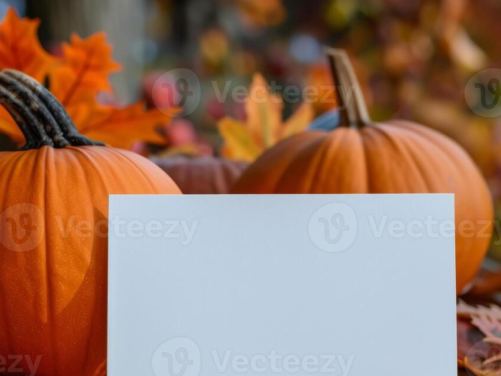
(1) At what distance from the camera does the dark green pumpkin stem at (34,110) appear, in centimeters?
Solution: 53.6 cm
